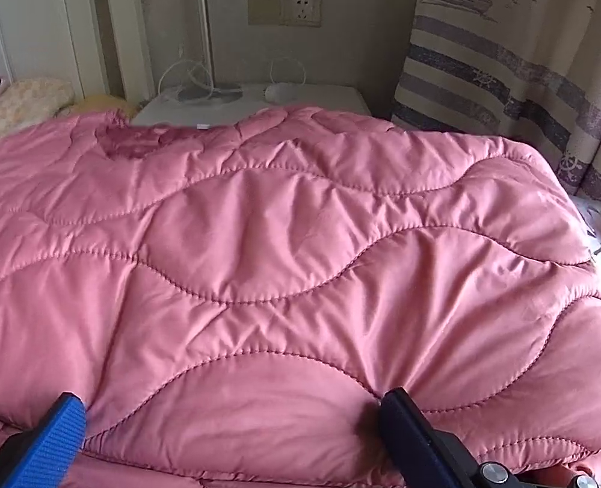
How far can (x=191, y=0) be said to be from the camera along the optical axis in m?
0.753

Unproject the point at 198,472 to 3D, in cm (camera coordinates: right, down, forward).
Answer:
(-2.9, 6.9, 9.4)

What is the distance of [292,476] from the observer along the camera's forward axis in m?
0.094

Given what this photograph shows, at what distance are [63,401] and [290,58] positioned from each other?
0.940 m

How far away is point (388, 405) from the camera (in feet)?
0.335

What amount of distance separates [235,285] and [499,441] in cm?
10.5

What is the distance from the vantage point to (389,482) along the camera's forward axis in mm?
93

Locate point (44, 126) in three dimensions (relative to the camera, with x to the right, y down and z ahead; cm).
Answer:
(-24.0, -12.5, 28.9)

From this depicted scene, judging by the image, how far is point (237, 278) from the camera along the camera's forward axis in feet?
0.443

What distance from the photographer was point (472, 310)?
0.121 metres

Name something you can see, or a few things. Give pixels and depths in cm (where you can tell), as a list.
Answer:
- large pink quilted cover (231, 259): 14.2 cm
- white nightstand (260, 99): 78.8 cm
- striped curtain (531, 48)

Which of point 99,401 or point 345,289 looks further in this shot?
point 345,289

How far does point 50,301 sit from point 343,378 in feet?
0.387

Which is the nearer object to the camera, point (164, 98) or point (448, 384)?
point (448, 384)

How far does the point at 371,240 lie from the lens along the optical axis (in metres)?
0.149

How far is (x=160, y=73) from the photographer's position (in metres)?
0.869
